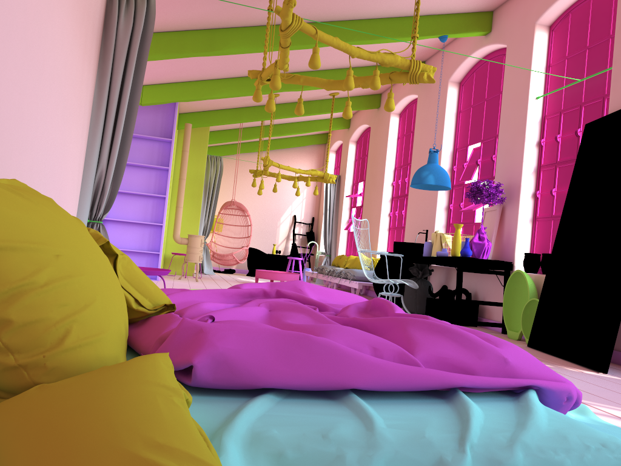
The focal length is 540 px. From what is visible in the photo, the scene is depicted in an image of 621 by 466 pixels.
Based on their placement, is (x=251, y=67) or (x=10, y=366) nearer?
(x=10, y=366)

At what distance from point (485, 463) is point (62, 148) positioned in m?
3.11

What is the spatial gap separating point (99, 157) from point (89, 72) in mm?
661

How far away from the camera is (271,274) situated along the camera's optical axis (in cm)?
1023

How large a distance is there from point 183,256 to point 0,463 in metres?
10.2

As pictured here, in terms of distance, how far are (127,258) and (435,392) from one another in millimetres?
1283

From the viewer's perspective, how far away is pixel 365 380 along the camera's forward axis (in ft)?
5.35

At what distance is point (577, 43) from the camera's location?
19.0 feet

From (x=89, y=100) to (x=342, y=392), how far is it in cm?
344

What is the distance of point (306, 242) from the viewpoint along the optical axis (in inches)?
591

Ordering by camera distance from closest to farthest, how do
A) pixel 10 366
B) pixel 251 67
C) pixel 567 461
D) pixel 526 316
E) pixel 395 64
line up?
1. pixel 10 366
2. pixel 567 461
3. pixel 395 64
4. pixel 526 316
5. pixel 251 67

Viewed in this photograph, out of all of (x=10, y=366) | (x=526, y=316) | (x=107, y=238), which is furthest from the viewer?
(x=526, y=316)

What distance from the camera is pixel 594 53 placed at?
553 cm

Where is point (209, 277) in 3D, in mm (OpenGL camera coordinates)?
(-2113, -803, -11252)

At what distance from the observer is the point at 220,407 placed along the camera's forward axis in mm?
1453

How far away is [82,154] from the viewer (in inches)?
161

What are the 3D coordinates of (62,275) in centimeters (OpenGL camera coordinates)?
(-64, -9, -138)

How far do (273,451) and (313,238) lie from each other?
44.4 ft

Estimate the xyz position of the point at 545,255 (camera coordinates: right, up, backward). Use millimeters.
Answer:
(2456, -173, -5621)

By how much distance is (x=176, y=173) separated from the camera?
11021 millimetres

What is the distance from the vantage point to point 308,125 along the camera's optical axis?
12775 millimetres

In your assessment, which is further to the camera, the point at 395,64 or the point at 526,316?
the point at 526,316

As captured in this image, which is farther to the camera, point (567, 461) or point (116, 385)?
point (567, 461)
